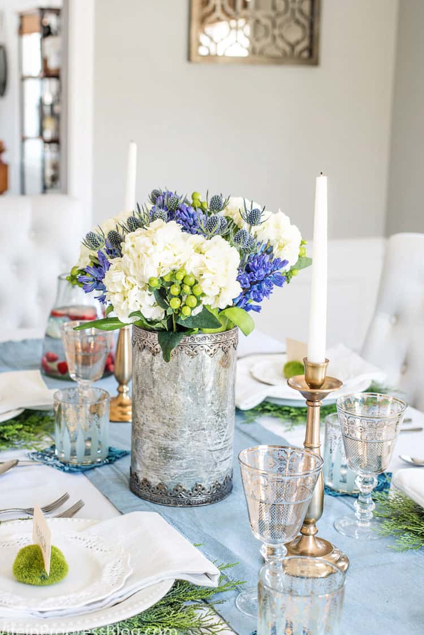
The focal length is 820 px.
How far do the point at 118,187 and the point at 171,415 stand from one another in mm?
2245

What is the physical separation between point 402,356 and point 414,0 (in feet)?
6.59

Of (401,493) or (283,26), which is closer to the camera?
(401,493)

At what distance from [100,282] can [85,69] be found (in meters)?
2.14

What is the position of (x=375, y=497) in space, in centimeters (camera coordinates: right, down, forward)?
(23, 25, 116)

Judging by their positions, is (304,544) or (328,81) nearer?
(304,544)

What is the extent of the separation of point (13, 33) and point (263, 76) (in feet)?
13.2

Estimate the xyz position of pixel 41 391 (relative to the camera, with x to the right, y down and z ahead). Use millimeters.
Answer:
(-302, 131, 1455)

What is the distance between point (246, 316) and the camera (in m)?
1.06

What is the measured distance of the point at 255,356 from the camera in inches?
68.9

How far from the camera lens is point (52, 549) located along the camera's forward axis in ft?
2.90

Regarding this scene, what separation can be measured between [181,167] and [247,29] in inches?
23.8

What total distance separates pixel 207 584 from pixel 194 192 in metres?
0.51

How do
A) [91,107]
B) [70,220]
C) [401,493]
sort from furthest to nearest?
[91,107] > [70,220] > [401,493]

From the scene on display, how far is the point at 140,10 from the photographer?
3.09m

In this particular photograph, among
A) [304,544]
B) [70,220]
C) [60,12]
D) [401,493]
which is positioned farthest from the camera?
[60,12]

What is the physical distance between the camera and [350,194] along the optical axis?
3.60 meters

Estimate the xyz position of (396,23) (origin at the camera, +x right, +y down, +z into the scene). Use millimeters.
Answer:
(790, -1256, 3501)

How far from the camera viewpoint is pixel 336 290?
341 cm

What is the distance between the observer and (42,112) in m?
6.12

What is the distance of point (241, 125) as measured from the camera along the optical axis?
11.0ft

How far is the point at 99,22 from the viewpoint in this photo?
304 centimetres

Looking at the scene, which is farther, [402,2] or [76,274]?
[402,2]
